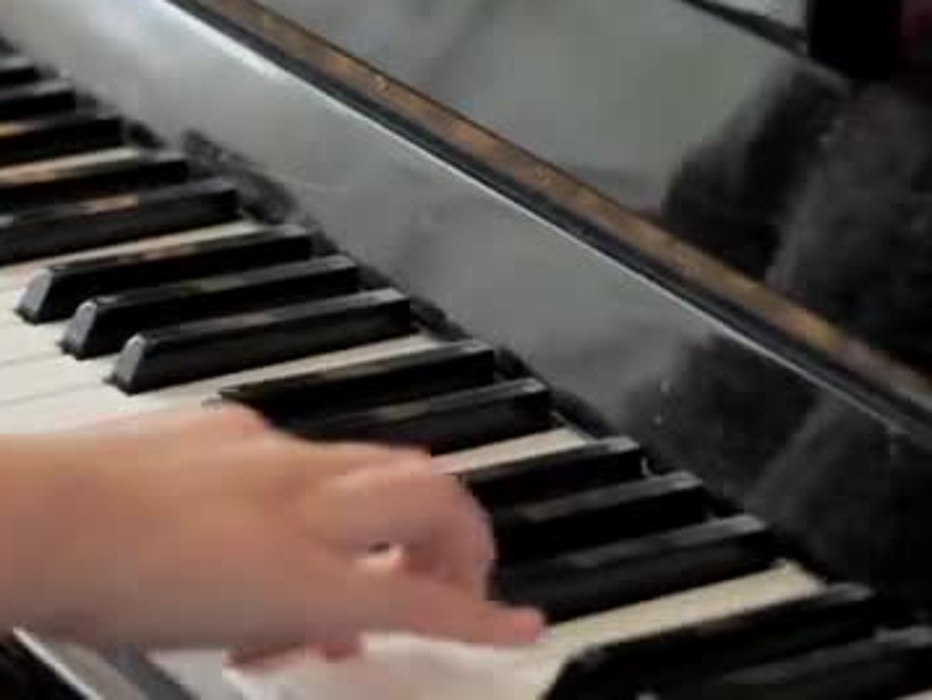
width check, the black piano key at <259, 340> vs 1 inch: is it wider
No
